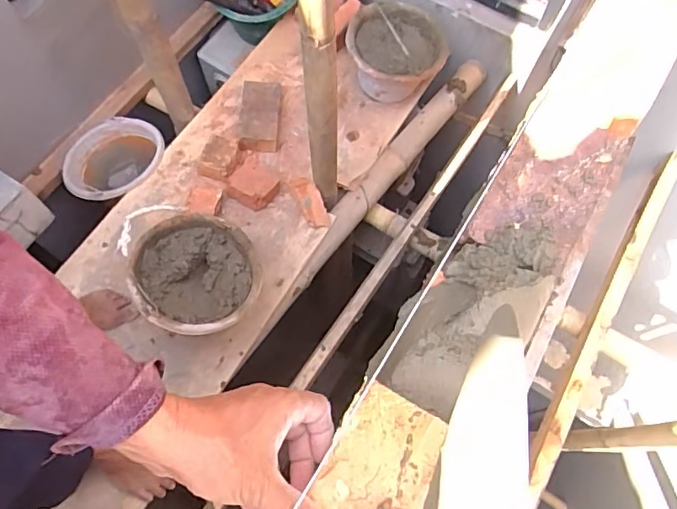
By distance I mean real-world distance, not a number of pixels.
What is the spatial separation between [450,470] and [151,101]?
4.795ft

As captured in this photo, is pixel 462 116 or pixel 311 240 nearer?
pixel 311 240

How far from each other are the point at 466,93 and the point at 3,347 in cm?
151.2

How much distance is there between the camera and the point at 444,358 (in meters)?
0.432

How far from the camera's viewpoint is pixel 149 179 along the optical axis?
1.320m

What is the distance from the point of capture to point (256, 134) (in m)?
1.350

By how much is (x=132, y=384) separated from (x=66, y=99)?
1.188 m

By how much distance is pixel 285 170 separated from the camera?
4.484ft

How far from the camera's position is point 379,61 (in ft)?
4.643

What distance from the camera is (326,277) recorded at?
6.965ft

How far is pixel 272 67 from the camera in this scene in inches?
58.89

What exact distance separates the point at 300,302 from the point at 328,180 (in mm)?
944

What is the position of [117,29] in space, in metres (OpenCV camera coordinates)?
(-0.554, -0.564, 1.341)

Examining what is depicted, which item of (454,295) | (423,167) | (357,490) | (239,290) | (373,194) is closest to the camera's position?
(357,490)

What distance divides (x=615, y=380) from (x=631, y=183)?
50.36 inches

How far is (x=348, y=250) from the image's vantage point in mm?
2095

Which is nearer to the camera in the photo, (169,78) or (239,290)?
(239,290)

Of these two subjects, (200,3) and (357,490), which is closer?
(357,490)

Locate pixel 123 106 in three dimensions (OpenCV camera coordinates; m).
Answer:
(-0.603, -0.414, 1.500)

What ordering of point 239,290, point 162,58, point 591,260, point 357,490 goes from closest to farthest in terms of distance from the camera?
point 357,490 → point 239,290 → point 162,58 → point 591,260

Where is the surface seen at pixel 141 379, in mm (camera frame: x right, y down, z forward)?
(-114, 73, 311)

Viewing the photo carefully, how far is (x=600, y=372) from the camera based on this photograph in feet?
8.129

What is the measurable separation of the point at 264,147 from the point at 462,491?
117.2cm
